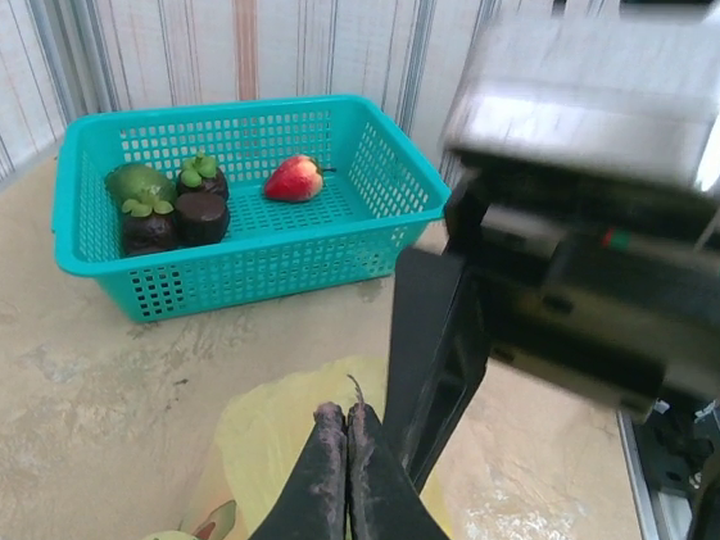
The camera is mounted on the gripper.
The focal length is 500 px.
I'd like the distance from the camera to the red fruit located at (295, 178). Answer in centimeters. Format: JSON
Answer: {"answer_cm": 59.4}
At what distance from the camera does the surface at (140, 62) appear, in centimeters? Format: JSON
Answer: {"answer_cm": 69.2}
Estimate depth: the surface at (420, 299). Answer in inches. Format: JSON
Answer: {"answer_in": 5.1}
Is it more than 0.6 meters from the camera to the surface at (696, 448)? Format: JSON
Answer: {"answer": false}
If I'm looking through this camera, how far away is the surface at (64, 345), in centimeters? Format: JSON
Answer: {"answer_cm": 43.6}
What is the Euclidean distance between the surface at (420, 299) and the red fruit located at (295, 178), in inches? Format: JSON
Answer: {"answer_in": 19.2}
